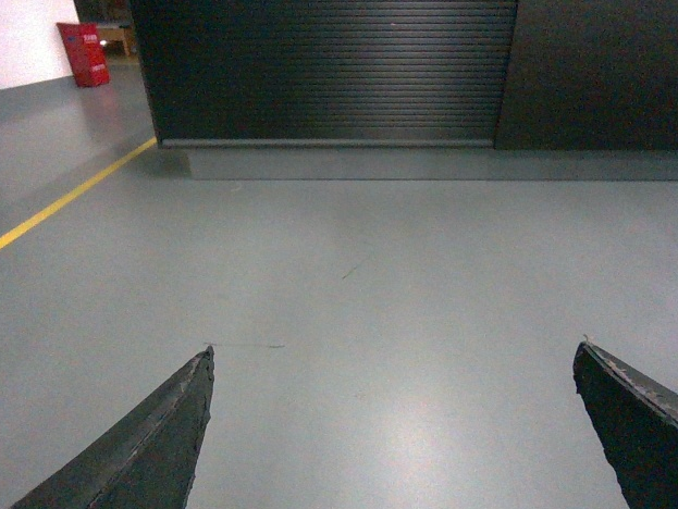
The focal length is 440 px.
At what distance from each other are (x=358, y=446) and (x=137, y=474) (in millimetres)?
753

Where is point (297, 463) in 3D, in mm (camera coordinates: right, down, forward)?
(-70, 356, 732)

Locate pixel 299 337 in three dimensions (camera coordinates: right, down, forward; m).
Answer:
(-0.090, 0.193, 1.009)

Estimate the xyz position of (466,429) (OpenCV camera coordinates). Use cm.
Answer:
(23.2, 31.8, 77.9)

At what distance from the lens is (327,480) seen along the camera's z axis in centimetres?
70.6

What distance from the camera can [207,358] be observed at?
101 millimetres

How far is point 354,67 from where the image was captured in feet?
5.36

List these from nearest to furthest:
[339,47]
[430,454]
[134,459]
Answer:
[134,459], [430,454], [339,47]

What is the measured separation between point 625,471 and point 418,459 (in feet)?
2.39

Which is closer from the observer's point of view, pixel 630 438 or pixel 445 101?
pixel 630 438

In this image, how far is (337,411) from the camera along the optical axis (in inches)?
32.36

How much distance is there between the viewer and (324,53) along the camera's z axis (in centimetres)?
161.0

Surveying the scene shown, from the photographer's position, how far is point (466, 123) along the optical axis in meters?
1.67

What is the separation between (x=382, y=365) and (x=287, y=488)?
0.32 metres

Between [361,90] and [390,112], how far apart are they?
0.14 metres

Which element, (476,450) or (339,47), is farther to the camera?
(339,47)

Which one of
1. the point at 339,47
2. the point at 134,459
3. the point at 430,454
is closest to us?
the point at 134,459

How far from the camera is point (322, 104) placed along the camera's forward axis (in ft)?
5.58

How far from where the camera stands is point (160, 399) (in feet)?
0.27

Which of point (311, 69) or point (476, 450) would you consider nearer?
point (476, 450)

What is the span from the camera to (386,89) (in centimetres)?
164.9

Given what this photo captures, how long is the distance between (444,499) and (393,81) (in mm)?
1413
